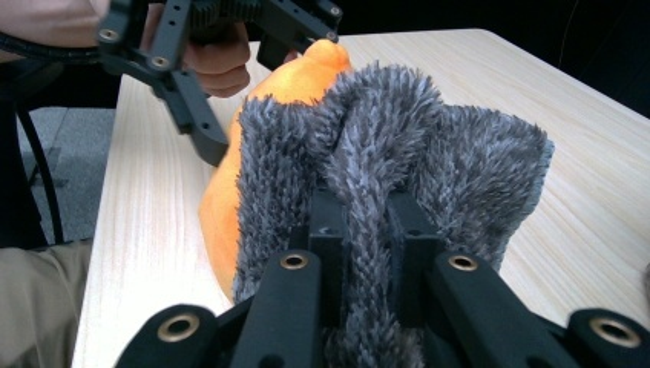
What's the camera depth reading for the spot at (546,49) in inches? No need to be exact.

around 53 inches

What's the camera depth reading for the spot at (40,65) in inches? No need to be exact.

around 12 inches

What's the camera depth reading for the spot at (357,201) in inches? No need to be exact.

around 3 inches

What's the camera depth reading for the spot at (103,126) in inches? No need to be exact.

around 57 inches

What's the camera depth reading for the spot at (52,175) in inches? No need to be exact.

around 48 inches

What's the camera depth reading for the spot at (272,233) in inches? No need to be exact.

around 4 inches

The spot at (221,144) and the spot at (40,65): distance in inches? No need to be exact.

around 11 inches

Distance of the spot at (221,144) from the lens in inches? No need to be exact.

around 5 inches

